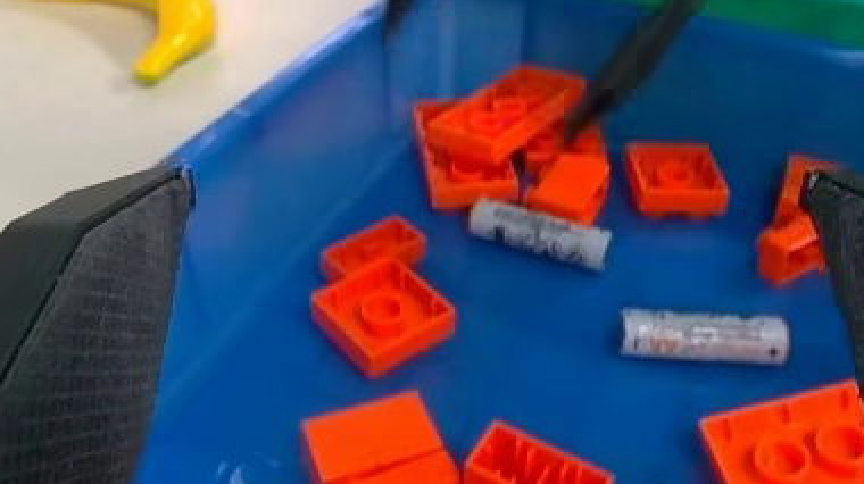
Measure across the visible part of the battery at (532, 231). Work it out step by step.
Physical size ≈ 4.5 cm
Edges: (472, 215), (606, 251)
Size in the image = √((606 - 472)² + (251 - 215)²) = 139 px
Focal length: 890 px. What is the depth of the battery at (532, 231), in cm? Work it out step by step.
Distance = focal length · physical size / size in the image = 890 · 4.5 / 139 = 28.8 cm
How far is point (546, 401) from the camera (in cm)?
24.5
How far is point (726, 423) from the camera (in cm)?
22.4
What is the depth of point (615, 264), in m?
0.294
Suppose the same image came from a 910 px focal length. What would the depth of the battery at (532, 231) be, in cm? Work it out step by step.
Distance = focal length · physical size / size in the image = 910 · 4.5 / 139 = 29.5 cm
